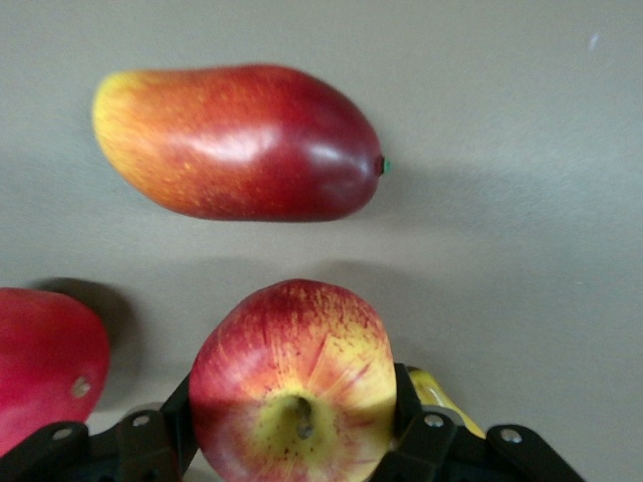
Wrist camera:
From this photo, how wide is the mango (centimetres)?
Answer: 5.9
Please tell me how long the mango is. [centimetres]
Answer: 11.3
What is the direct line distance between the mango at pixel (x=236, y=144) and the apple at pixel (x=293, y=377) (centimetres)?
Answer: 8.3
